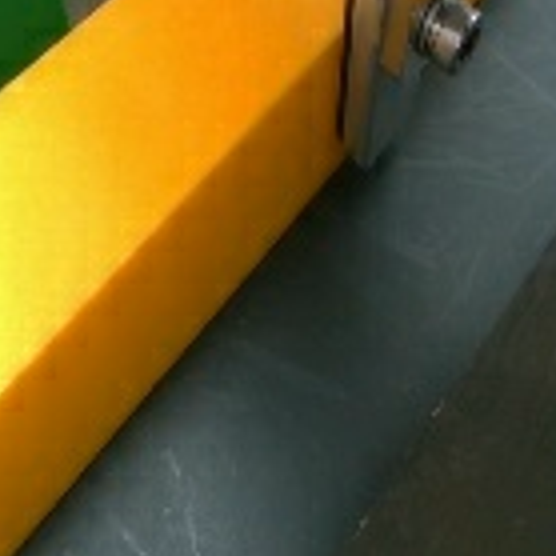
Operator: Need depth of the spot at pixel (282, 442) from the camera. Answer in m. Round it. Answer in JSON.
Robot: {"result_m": 0.13}
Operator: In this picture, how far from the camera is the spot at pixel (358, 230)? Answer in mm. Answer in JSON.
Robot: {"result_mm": 143}
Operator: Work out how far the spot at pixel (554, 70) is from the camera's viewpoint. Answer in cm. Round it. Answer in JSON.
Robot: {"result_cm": 16}
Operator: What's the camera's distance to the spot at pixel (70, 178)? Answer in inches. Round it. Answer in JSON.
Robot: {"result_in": 4}
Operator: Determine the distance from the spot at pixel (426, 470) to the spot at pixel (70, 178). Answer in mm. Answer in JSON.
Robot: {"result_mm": 70}
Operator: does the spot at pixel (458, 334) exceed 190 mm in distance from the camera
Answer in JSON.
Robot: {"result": false}
